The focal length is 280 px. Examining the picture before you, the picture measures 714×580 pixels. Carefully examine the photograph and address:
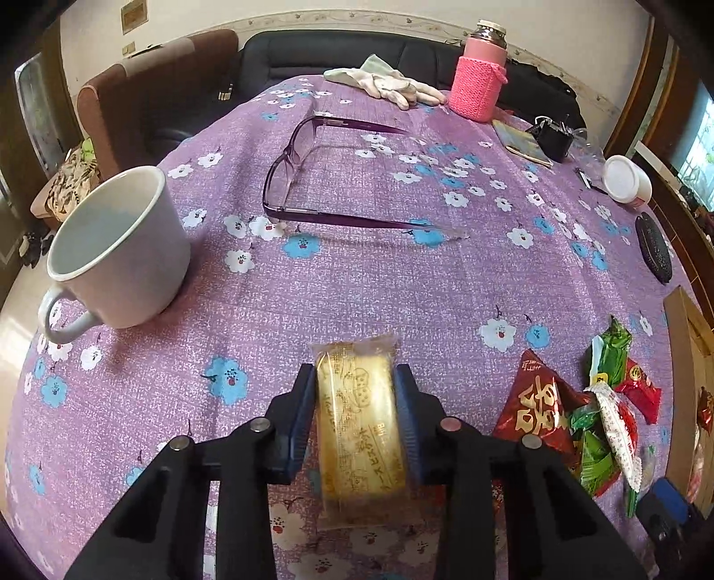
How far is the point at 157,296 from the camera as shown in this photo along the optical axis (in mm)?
121

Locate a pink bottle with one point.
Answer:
(477, 76)

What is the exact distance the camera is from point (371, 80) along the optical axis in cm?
33.8

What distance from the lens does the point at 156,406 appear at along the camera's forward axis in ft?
0.35

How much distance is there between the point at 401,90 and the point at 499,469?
0.45 m

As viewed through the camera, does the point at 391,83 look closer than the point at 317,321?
No

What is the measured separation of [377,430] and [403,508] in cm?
3.8

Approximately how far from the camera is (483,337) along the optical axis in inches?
5.76

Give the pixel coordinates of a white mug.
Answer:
(115,250)

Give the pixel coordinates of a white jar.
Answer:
[624, 181]

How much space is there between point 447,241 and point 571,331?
4.54 inches

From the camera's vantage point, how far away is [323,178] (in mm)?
208

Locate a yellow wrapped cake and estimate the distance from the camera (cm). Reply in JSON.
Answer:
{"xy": [357, 420], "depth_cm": 10.8}

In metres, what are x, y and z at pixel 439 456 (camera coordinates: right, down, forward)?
(0.025, 0.047, 0.070)

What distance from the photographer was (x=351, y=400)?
0.372 ft

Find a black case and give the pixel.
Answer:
[653, 248]

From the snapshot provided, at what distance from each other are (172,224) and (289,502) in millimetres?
148

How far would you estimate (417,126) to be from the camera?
11.65 inches

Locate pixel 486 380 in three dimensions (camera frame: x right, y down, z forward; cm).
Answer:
(7.2, 4.4, 13.3)

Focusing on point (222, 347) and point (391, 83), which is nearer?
point (222, 347)

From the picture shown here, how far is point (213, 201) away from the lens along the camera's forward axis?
0.18m

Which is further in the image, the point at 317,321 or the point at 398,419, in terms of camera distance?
the point at 317,321
